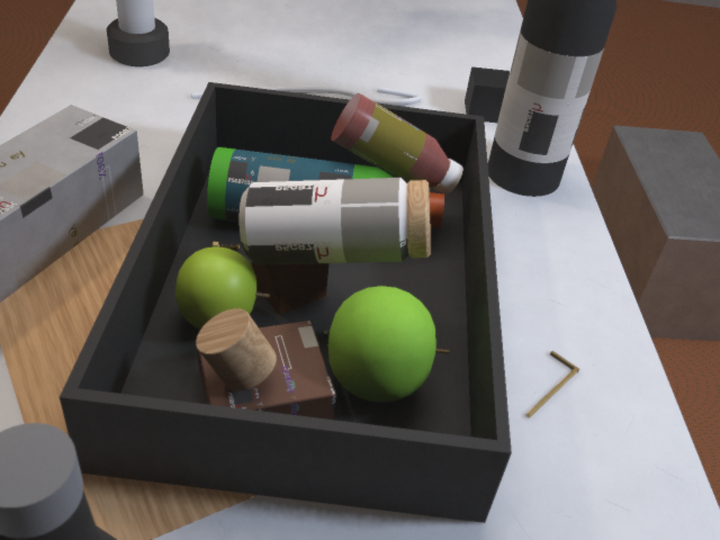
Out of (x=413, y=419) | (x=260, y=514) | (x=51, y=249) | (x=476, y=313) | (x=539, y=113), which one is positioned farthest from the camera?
(x=539, y=113)

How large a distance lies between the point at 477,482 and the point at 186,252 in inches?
12.62

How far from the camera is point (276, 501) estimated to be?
49.3cm

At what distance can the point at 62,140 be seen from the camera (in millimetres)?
646

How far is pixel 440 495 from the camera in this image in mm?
478

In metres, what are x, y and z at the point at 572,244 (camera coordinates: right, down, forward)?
(0.196, -0.023, 0.721)

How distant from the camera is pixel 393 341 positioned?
50.4 cm

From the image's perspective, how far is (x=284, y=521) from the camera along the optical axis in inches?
19.00

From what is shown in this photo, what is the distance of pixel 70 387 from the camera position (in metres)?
0.449

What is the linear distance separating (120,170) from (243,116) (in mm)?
134

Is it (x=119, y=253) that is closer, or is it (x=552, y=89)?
(x=119, y=253)

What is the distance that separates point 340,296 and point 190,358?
133mm

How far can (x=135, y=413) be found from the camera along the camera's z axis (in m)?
0.448

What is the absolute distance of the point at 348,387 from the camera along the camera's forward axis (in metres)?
0.527

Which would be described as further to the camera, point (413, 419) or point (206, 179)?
point (206, 179)

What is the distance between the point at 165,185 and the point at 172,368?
0.144 m

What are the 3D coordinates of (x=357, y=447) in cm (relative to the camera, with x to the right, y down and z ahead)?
(-0.2, 10.3, 45.3)
